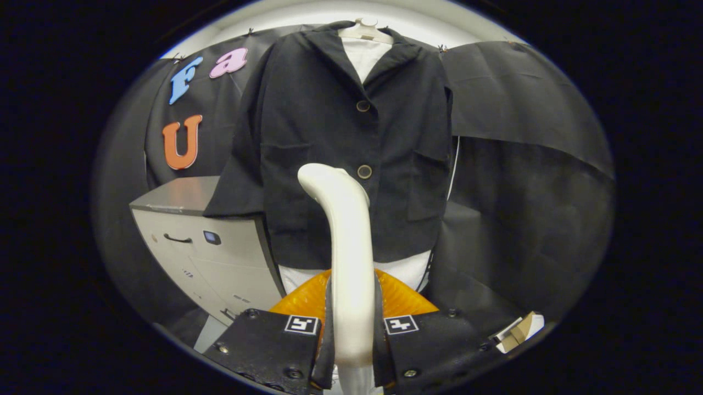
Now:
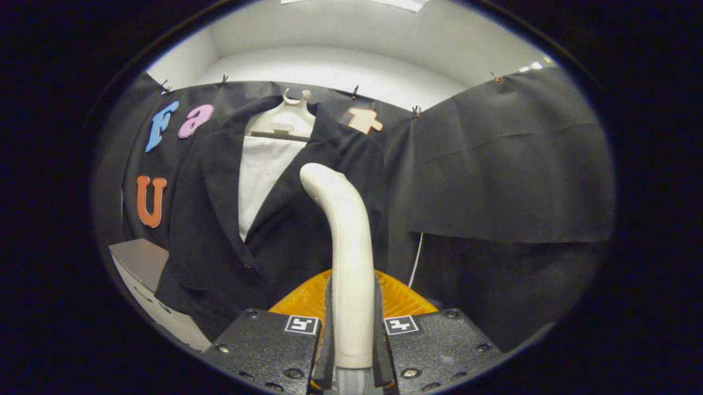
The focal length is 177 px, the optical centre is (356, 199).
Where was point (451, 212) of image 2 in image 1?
[485, 120]
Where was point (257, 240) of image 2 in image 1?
[373, 91]
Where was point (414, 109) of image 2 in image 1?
[440, 47]
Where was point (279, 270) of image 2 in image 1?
[392, 113]
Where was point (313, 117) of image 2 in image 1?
[385, 34]
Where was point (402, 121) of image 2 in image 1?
[430, 52]
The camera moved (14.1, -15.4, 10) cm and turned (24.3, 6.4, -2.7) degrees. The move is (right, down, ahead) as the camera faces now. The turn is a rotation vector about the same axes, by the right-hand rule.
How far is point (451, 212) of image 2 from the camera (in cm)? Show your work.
Same point in image 1: (485, 120)
Lens distortion: too large to triangulate
Depth by eye ≈ 57.5 cm
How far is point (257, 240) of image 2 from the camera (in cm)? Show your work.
Same point in image 1: (373, 91)
Lens distortion: too large to triangulate
Depth by eye ≈ 21.0 cm
